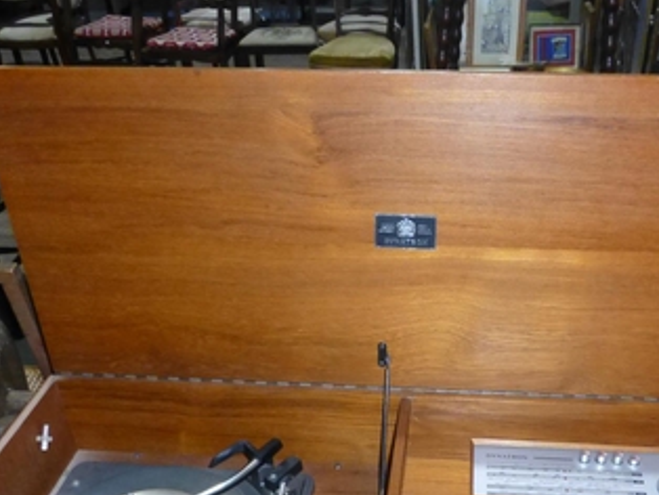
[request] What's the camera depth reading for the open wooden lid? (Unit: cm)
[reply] 114.0 cm.
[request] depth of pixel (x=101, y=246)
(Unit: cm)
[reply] 122.2 cm.
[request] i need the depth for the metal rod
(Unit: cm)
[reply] 126.1 cm.
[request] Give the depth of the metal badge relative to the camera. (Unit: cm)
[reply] 118.2 cm.
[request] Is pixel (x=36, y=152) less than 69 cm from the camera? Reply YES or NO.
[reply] NO.
